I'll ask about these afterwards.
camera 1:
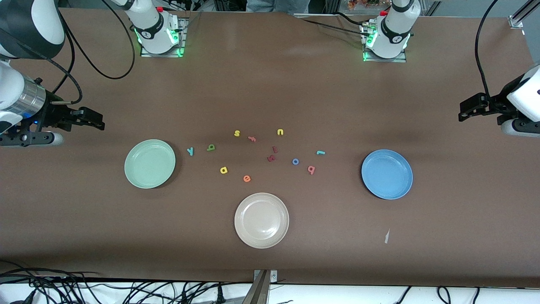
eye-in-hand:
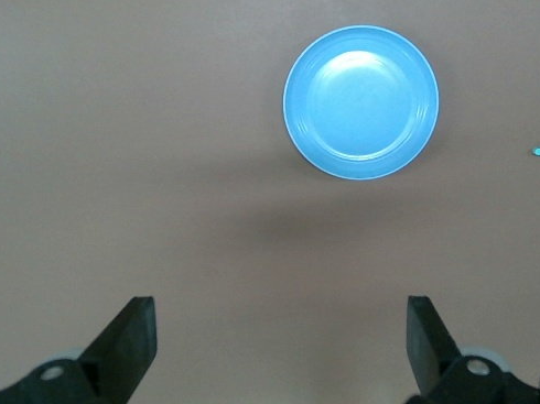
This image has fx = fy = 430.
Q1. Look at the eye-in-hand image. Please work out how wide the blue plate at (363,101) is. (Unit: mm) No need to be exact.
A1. I'd say 199 mm.

